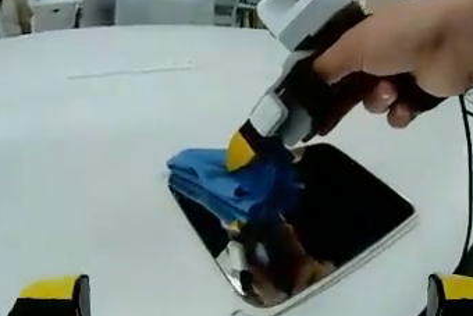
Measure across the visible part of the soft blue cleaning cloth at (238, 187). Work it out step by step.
Real size ≈ 12.5 cm
Edge pixels: (171, 187), (299, 187)
Size in pixels = 299 − 171 = 128 px
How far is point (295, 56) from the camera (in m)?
0.207
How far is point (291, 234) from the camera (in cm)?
25.5
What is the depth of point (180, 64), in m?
0.669
